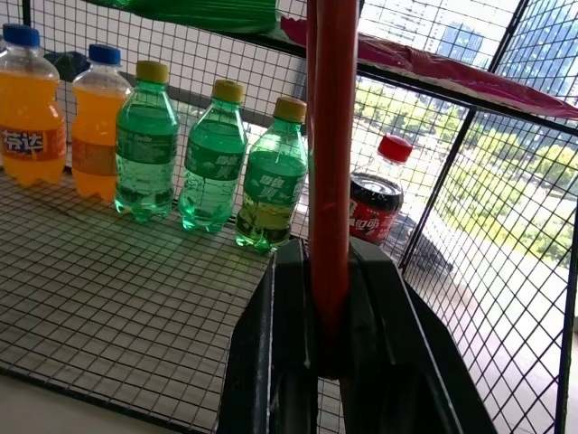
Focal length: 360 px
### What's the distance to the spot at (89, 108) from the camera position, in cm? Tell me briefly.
It's roughly 35.9 cm from the lens.

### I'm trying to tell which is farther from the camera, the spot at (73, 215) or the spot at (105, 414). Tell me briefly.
The spot at (73, 215) lies farther out.

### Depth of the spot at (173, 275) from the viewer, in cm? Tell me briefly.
It's about 32.3 cm away.

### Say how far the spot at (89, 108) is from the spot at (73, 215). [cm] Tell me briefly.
Somewhere around 11.0 cm.

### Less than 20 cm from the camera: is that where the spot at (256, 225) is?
no

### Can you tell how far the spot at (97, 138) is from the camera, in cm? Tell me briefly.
It's 36.4 cm away.

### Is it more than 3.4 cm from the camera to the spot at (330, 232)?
yes

